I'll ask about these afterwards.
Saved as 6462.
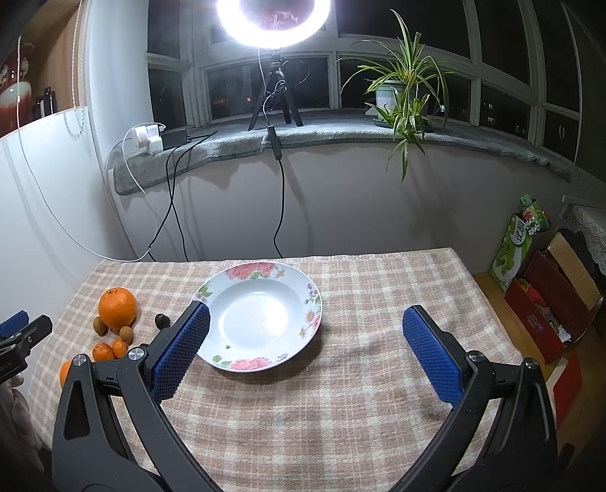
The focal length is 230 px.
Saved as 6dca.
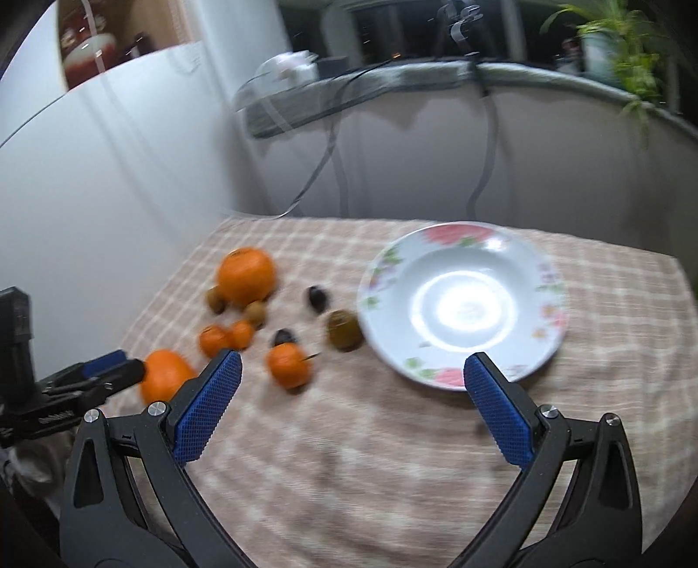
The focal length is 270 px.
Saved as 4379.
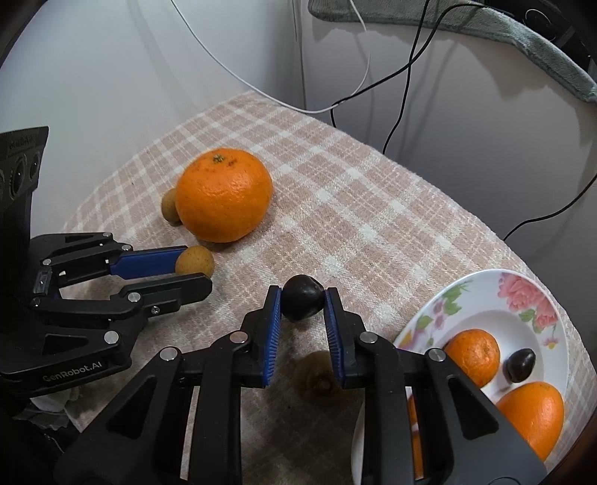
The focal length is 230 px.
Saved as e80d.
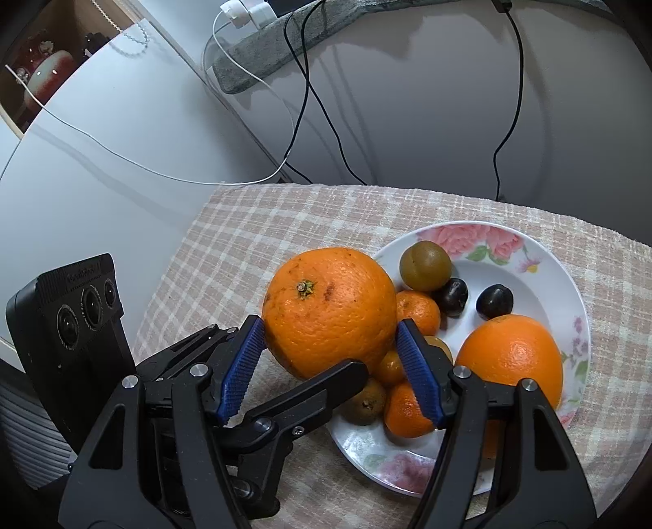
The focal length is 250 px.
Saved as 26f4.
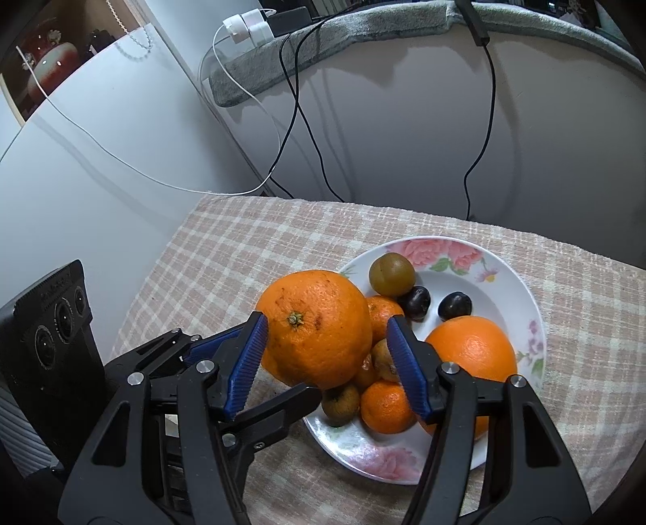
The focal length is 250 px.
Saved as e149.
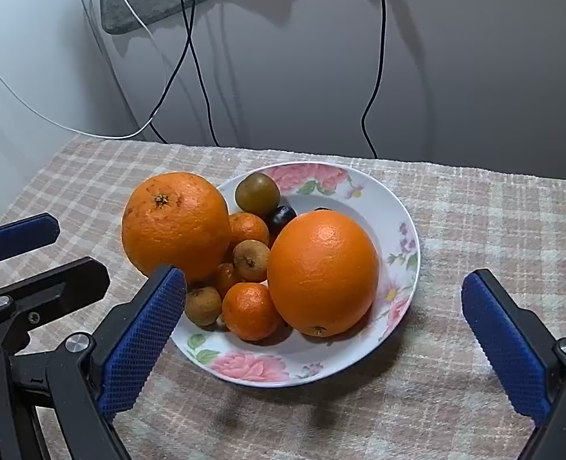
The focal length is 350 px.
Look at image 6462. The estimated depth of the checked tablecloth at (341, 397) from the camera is 204 millimetres.
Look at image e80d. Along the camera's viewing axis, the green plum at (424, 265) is 142 millimetres out.
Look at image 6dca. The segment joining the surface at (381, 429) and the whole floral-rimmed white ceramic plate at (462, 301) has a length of 132 millimetres.
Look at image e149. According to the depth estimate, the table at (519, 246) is 221 millimetres from the camera.
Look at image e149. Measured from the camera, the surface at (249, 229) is 248 millimetres away.
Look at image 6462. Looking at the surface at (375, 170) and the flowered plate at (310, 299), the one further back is the surface at (375, 170).
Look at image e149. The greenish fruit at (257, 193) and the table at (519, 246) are 203 millimetres apart.
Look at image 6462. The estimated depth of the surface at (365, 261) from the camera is 390 millimetres.
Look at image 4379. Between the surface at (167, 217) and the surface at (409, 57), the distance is 354 millimetres.
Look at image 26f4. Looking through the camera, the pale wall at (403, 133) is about 321 millimetres away.
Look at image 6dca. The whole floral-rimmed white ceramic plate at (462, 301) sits 230 millimetres from the camera.
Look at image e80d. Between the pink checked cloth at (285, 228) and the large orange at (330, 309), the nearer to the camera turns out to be the large orange.
